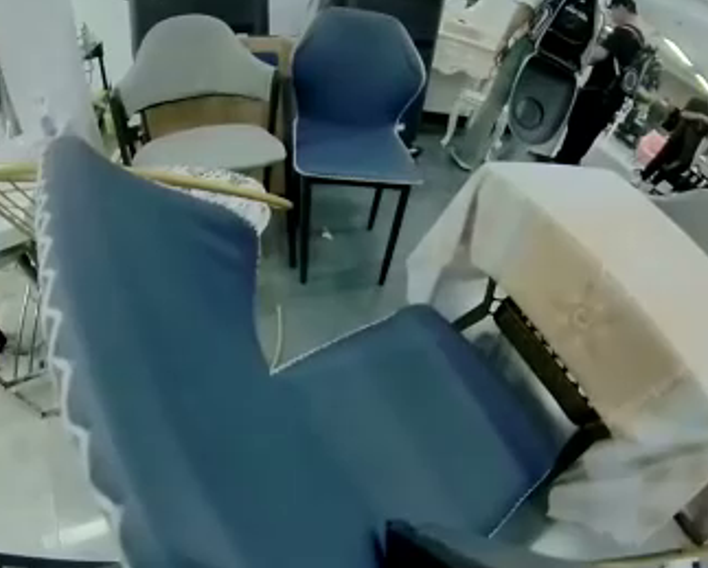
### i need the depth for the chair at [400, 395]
47.9 cm

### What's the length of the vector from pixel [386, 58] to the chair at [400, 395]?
112.3 cm

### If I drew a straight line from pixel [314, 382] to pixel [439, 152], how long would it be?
225.3 cm

